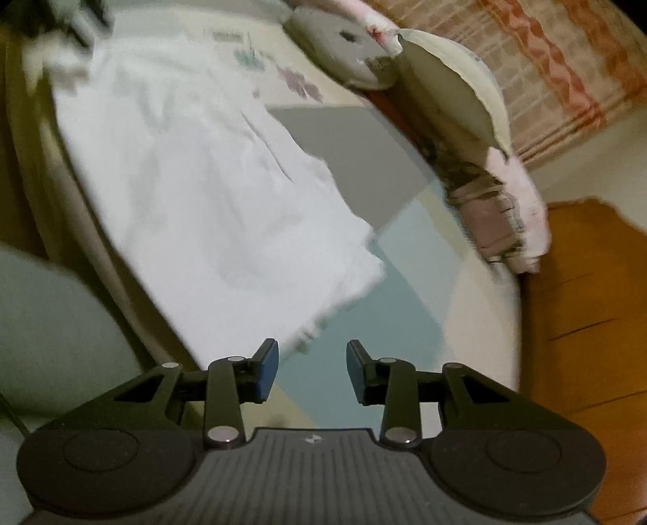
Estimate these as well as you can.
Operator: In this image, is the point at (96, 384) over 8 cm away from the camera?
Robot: yes
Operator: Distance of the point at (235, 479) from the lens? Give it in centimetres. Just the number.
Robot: 4.3
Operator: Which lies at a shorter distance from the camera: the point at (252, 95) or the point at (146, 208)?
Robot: point at (146, 208)
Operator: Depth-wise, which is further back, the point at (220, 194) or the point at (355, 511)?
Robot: point at (220, 194)
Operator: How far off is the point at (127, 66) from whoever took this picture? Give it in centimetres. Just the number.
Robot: 23.1
